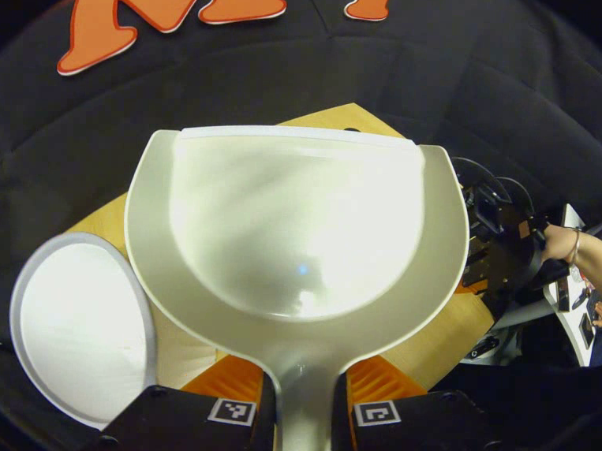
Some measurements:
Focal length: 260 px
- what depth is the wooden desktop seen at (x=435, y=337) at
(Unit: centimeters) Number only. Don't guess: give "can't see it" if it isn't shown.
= 34.1
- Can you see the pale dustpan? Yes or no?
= Yes.
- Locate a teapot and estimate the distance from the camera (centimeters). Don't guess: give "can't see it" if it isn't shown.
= can't see it
